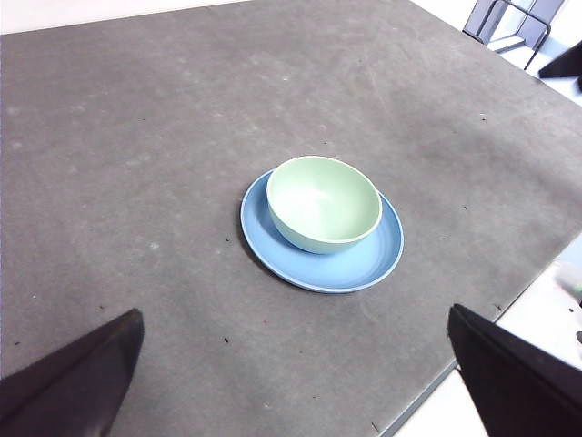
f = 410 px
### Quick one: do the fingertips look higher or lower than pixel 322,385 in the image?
higher

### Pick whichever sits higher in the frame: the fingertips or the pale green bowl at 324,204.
the pale green bowl at 324,204

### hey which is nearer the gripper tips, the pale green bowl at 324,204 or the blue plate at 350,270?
blue plate

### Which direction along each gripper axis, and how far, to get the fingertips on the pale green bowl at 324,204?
1.3 inches right; 3.8 inches down; 15.7 inches forward

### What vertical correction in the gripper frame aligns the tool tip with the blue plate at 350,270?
5.9 inches down

